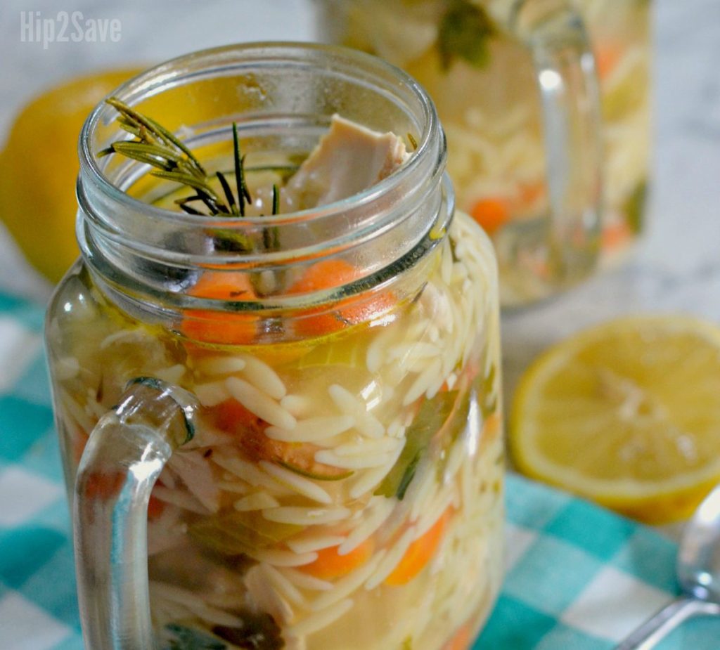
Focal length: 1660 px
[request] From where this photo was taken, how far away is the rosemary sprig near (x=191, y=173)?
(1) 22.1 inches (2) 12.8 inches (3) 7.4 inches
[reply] 2
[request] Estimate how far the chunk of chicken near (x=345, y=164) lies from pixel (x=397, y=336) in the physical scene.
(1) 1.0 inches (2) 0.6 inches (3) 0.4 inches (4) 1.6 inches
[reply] 4
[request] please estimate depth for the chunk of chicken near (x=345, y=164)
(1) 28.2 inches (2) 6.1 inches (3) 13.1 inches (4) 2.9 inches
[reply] 3
